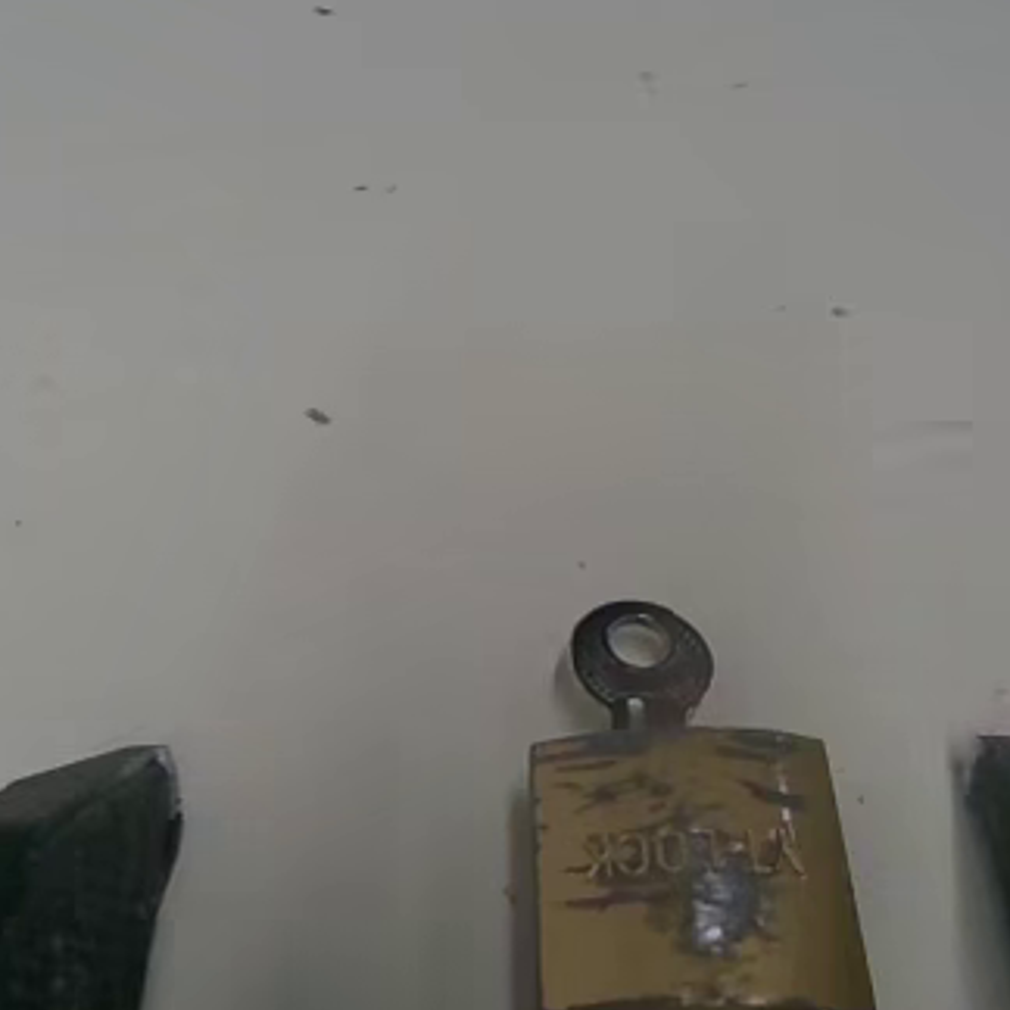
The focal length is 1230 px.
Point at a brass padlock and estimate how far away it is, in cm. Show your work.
Location: (699, 933)
Endpoints: (539, 960), (863, 945)
Apparent size = √((863 - 539)² + (960 - 945)²) = 324 px
True size ≈ 2.3 cm
Distance from the camera = focal length · true size / apparent size = 1230 · 2.3 / 324 = 8.7 cm
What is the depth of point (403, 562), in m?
0.12
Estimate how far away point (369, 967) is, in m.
0.10
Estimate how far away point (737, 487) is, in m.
0.12
